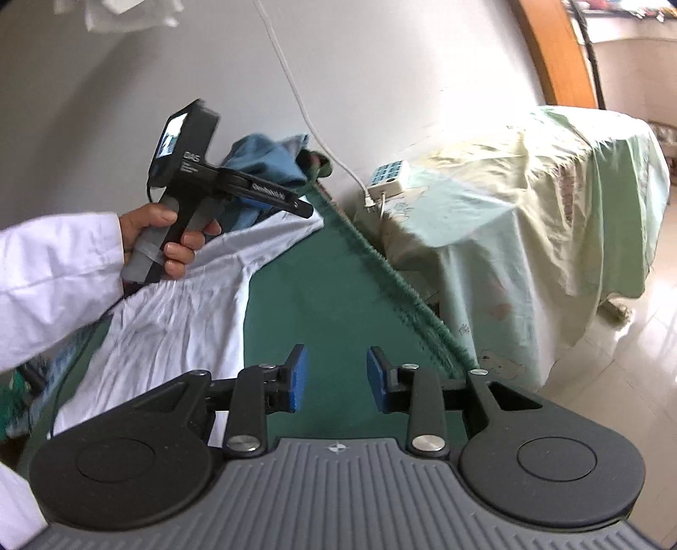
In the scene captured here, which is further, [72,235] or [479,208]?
[479,208]

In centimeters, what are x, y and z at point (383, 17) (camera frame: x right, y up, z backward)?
(13.2, 74.4, -67.0)

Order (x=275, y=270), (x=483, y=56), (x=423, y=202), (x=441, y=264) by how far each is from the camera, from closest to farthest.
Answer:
1. (x=275, y=270)
2. (x=441, y=264)
3. (x=423, y=202)
4. (x=483, y=56)

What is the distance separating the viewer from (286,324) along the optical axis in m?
0.260

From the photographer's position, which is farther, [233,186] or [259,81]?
[259,81]

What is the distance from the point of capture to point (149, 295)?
0.551m

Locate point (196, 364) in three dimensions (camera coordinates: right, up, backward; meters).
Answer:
(-0.137, -0.086, -0.274)

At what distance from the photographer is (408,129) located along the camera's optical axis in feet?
2.743

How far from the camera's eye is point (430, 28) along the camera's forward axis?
0.700 meters

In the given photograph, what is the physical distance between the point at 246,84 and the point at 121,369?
737 mm

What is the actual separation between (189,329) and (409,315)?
268 millimetres

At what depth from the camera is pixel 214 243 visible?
515mm

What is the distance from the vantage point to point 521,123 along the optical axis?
2.459 feet

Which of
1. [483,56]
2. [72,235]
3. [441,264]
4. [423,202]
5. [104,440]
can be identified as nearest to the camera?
[104,440]

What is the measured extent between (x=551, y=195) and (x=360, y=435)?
0.582 metres

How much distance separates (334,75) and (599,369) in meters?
1.181

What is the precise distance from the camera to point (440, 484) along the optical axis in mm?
45

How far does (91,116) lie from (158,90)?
9.54 inches

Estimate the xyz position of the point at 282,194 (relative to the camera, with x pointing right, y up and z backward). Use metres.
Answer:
(-0.057, 0.083, -0.311)

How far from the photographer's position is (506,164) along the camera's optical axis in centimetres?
58.8

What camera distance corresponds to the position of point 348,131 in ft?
2.665

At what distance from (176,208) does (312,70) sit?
26.53 inches

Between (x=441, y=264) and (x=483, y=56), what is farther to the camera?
(x=483, y=56)
